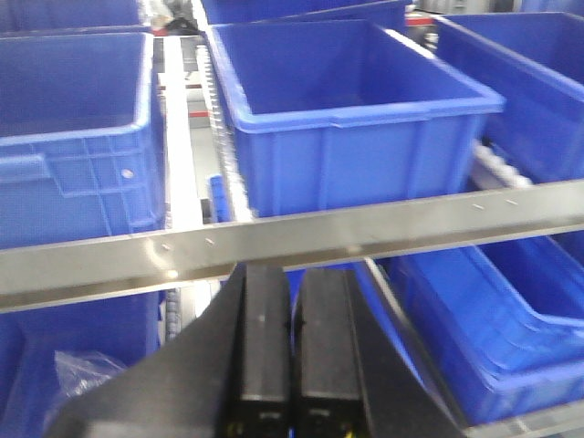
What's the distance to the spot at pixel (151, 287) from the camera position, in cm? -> 61.4 cm.
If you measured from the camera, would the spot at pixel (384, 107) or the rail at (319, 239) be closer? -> The spot at pixel (384, 107).
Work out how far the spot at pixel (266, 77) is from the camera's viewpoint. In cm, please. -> 95.1 cm.
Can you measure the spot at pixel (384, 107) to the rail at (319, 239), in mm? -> 204 mm.
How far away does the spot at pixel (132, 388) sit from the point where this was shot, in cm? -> 6.7 cm.
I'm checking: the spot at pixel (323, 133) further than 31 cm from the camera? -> Yes.
